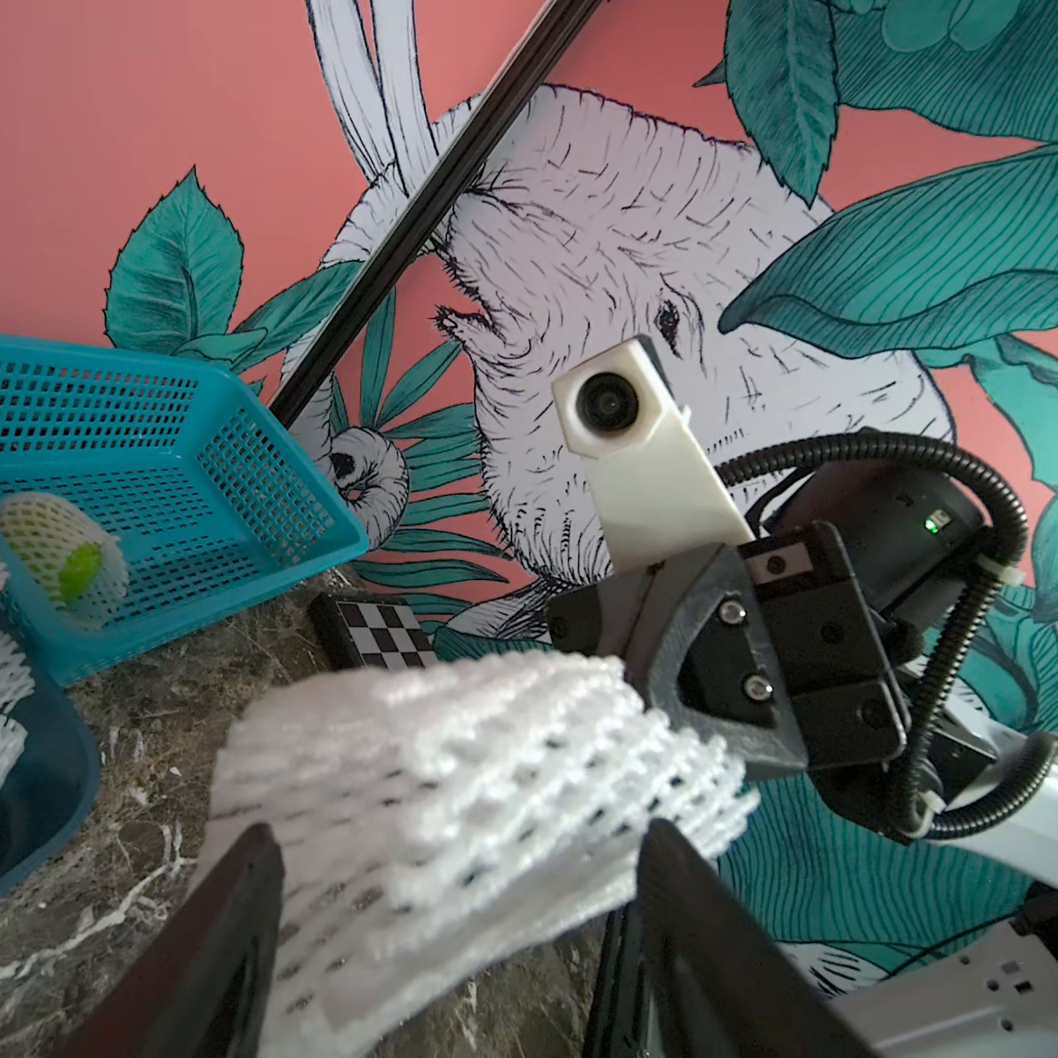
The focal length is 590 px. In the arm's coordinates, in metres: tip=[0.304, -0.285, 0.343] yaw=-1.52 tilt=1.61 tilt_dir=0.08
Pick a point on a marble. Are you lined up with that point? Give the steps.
Marble: at (20, 975)
Where the gripper would land, going straight down: below the picture
Error right in the picture ≈ -0.019 m
Error up in the picture ≈ 0.120 m
Picture right, in the arm's axes = (cos(yaw), sin(yaw)) = (cos(-1.52), sin(-1.52)) = (0.051, -0.999)
Picture up, in the arm's axes = (-sin(yaw), cos(yaw)) = (0.999, 0.051)
Move = error right × picture right + error up × picture up = -0.019 × (0.051, -0.999) + 0.120 × (0.999, 0.051) = (0.119, 0.025) m
Target = tip + move = (0.304, -0.285) + (0.119, 0.025) = (0.423, -0.260) m
Length of the move = √(0.119² + 0.025²) = 0.122 m
Lined up (within 0.02 m)? 0.122 ≥ 0.02, so no
